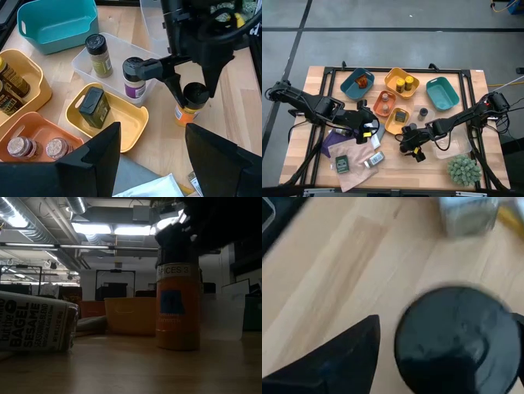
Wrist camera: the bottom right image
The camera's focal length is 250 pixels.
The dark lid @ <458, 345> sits 8.3 cm from the camera.
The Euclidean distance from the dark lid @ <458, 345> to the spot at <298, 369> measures 4.8 cm.
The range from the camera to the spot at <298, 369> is 6.6 cm.
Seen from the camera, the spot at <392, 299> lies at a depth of 21.4 cm.
